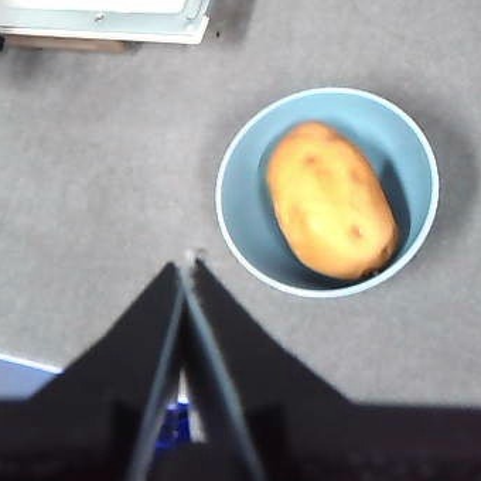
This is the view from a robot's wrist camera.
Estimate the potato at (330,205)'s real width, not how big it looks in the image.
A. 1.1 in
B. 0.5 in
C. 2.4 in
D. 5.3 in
C
